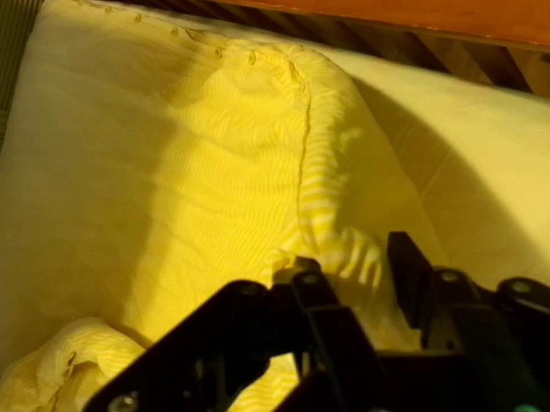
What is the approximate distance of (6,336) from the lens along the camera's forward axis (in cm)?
110.5

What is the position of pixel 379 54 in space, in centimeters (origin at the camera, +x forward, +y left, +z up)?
(50.6, -12.6, 18.3)

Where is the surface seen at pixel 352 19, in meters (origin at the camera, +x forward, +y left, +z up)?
(0.380, -0.070, 0.169)

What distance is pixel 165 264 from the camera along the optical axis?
686 mm

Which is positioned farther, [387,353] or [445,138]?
[445,138]

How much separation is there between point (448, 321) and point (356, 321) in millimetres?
23

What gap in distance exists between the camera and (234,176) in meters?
0.599

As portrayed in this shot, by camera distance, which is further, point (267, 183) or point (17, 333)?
point (17, 333)

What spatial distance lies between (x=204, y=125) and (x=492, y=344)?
0.603 m

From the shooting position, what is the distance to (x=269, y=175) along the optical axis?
550 millimetres

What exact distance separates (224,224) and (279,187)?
0.113 m

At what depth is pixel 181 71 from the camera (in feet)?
2.295

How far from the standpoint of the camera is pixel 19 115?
1.168 m

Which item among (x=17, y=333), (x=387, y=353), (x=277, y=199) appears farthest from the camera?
(x=17, y=333)

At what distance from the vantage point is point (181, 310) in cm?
65.0

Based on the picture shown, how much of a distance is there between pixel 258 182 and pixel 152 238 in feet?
0.831

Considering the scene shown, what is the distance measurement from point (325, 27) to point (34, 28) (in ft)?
3.254

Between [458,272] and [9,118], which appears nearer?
[458,272]

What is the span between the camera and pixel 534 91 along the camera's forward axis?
39.0 centimetres

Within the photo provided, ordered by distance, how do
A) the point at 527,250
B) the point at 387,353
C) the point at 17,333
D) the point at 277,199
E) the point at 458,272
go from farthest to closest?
1. the point at 17,333
2. the point at 277,199
3. the point at 527,250
4. the point at 458,272
5. the point at 387,353

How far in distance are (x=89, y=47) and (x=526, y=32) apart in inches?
34.81

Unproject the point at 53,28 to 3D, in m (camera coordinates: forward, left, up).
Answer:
(1.056, 0.550, 0.443)

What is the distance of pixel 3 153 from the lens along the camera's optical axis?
123.8 centimetres
